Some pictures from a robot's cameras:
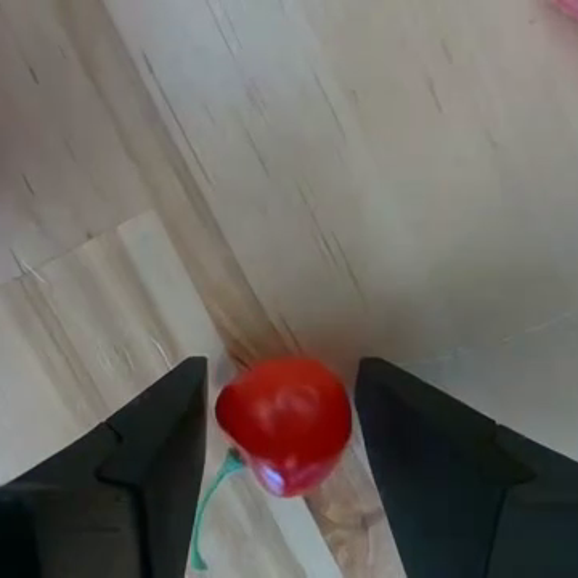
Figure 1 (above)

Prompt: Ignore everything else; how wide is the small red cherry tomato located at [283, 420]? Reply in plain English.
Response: The small red cherry tomato located at [283, 420] is roughly 23 millimetres across.

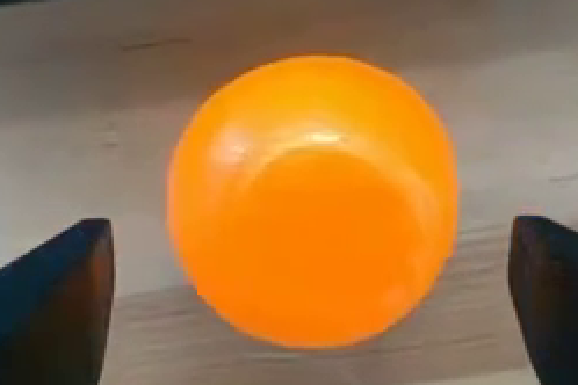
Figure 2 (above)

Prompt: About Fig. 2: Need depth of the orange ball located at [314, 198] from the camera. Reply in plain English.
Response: The distance from the camera to the orange ball located at [314, 198] is 117 millimetres.

